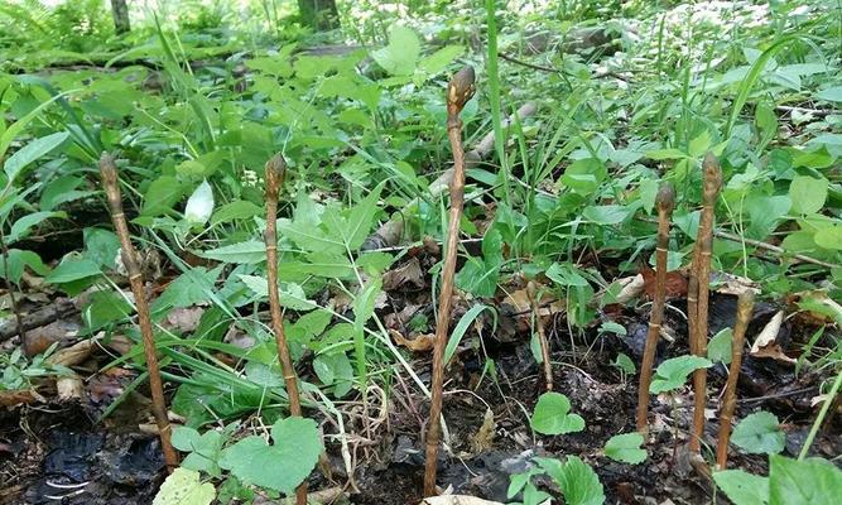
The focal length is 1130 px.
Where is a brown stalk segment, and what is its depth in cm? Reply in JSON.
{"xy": [447, 272], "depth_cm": 77.8}
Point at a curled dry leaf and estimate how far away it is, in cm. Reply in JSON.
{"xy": [770, 341], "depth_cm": 97.3}
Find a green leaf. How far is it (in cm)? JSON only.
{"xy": [277, 456], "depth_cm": 74.6}
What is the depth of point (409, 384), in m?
0.992
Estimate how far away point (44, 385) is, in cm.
104.5
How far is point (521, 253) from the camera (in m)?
1.141
